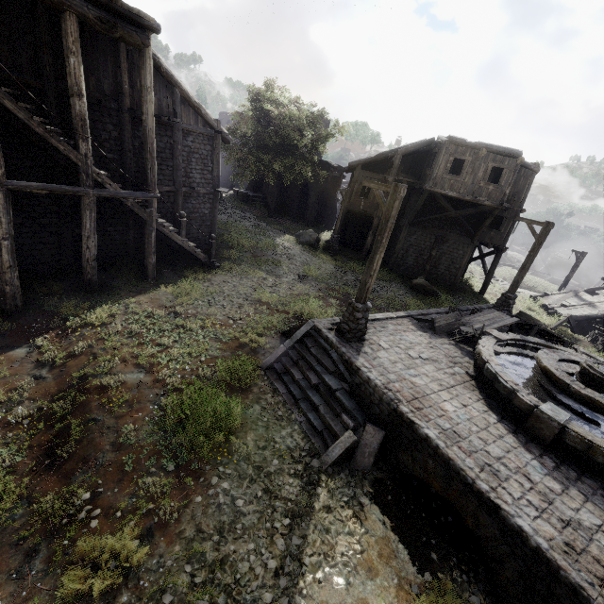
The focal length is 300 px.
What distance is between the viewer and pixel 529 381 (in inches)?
349

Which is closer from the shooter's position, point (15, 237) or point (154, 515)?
point (154, 515)

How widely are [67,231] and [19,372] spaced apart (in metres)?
6.41

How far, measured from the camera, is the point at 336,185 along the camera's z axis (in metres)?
34.3

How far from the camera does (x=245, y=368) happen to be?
920cm

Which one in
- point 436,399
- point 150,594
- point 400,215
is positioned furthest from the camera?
point 400,215

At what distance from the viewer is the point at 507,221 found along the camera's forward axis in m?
21.5

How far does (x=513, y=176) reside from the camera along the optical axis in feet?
60.8

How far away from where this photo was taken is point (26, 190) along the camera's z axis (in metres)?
9.06

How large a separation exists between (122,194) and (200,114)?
21.5 feet

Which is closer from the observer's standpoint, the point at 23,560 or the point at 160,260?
the point at 23,560

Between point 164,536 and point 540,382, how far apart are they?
10323mm

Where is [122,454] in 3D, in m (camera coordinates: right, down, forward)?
(-3.83, 3.25, 6.44)

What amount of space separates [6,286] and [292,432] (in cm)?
992

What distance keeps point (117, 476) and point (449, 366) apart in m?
9.26

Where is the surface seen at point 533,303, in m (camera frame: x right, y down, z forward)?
(18.03, 0.11, 23.50)

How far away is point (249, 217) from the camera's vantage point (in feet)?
91.4

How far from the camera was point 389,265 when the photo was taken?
23750 mm

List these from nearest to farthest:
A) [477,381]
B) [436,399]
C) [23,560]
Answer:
[23,560]
[436,399]
[477,381]

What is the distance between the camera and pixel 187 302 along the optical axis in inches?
490

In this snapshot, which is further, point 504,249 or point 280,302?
point 504,249

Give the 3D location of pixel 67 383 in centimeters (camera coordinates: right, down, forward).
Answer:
(-621, 216, 799)

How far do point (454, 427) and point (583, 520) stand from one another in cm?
250
